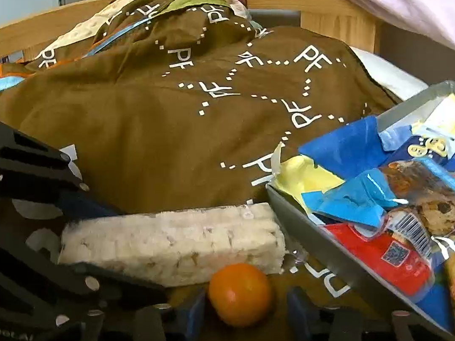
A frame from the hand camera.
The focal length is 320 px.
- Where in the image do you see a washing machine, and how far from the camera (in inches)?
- The camera can't see the washing machine from here.
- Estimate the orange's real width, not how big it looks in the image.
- Just about 1.2 inches.
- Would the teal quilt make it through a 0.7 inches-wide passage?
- No teal quilt in view, so I can't say.
